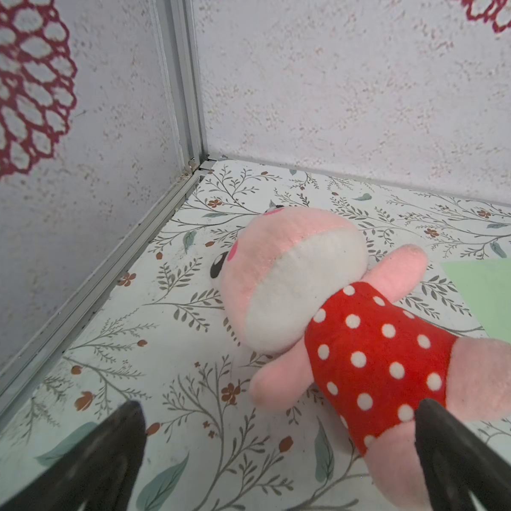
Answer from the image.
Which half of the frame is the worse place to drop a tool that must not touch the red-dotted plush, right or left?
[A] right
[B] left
A
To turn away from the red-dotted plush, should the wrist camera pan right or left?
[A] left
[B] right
A
